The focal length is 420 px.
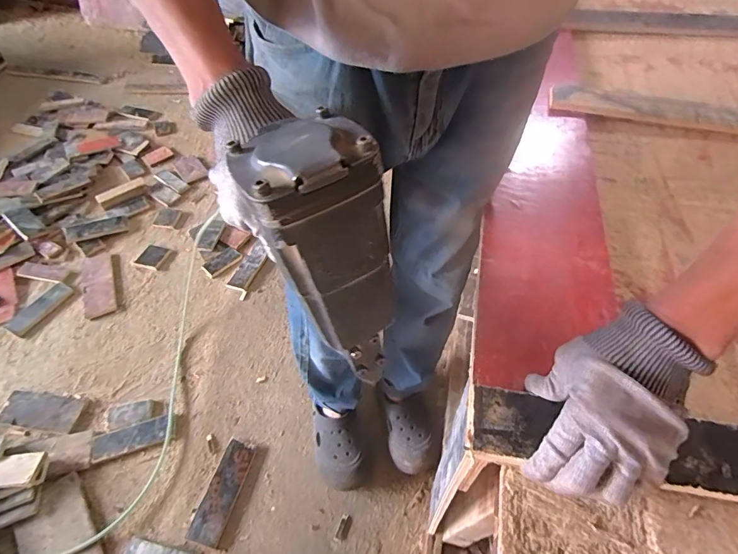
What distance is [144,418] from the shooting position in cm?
105.5

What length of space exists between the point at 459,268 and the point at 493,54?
0.324 m

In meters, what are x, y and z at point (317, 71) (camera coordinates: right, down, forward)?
(-0.050, -0.200, 0.406)

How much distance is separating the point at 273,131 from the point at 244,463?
92.2 cm

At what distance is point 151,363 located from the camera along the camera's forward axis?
1.156 meters

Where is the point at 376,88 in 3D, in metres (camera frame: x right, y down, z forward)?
(0.008, -0.188, 0.414)

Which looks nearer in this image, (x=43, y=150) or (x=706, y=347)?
(x=706, y=347)

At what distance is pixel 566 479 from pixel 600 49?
904 millimetres

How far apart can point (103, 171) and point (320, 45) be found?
166.6cm

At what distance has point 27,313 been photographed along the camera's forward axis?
4.089ft

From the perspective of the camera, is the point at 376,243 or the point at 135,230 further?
the point at 135,230

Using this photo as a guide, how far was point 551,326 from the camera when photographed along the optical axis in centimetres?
44.1

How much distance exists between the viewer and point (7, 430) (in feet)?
3.347

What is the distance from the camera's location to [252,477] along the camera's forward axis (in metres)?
0.958

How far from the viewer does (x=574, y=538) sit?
33.9 cm

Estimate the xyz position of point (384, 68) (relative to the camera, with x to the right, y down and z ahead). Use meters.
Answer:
(0.014, -0.190, 0.378)

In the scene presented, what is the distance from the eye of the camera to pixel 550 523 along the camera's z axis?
0.348 metres

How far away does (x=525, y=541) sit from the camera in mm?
341

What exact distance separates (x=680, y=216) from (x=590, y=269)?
189 mm

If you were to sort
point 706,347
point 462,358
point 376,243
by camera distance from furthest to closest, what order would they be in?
point 462,358
point 706,347
point 376,243

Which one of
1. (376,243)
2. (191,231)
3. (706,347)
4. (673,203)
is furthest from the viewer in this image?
(191,231)

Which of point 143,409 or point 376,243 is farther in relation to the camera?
point 143,409

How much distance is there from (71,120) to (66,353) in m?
1.317
